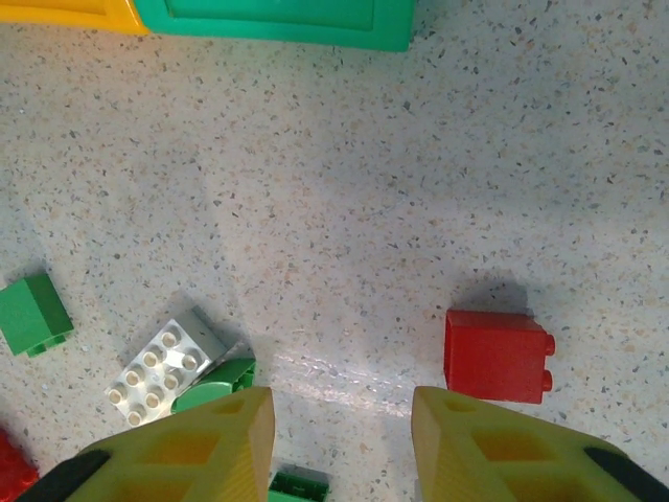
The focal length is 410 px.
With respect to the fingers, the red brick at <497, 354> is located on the right.
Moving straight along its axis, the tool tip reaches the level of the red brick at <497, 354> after 6.8 centimeters.
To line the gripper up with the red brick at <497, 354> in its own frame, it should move 6.6 centimeters right and 4.1 centimeters down.
